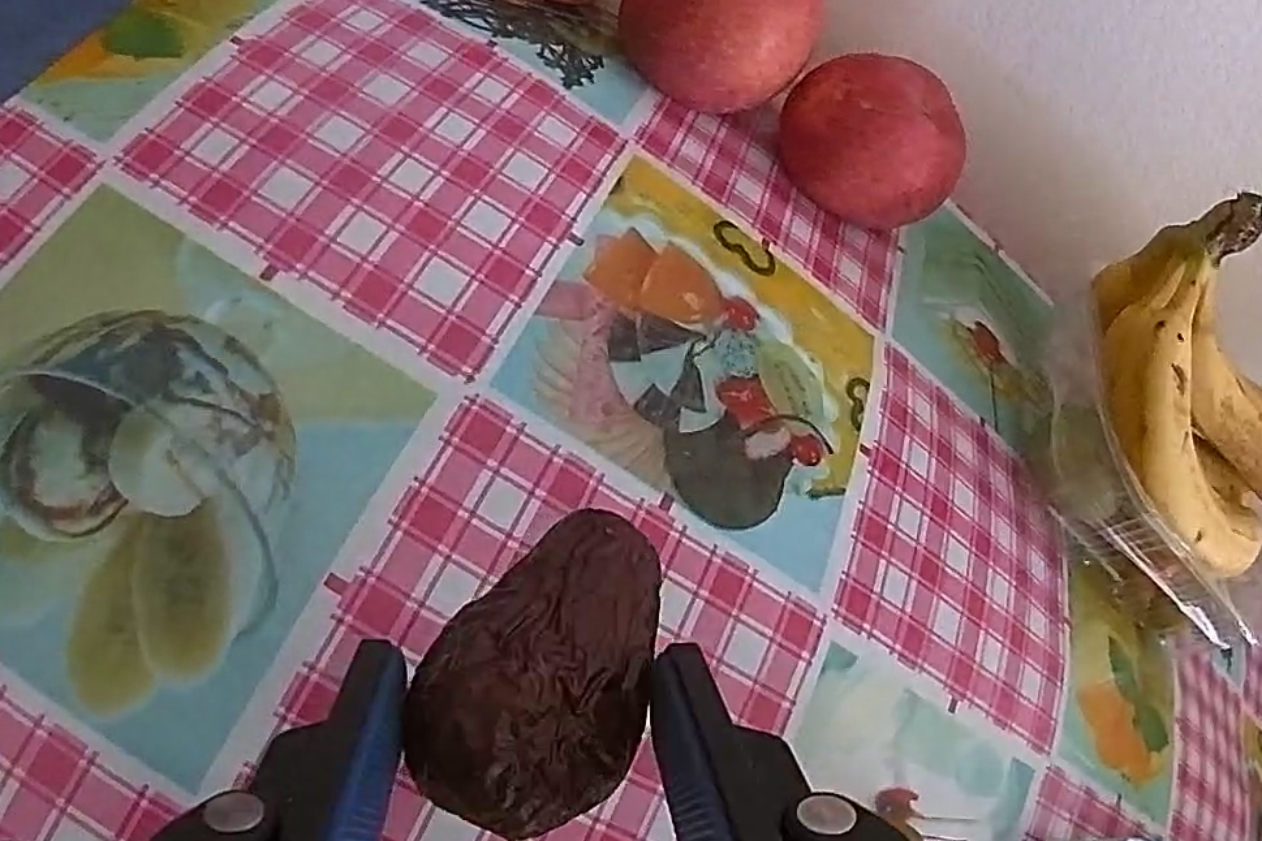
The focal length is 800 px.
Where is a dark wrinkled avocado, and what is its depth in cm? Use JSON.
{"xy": [530, 694], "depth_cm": 10.8}
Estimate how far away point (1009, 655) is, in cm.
24.0
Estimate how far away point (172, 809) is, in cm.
14.6
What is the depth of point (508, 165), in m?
0.238
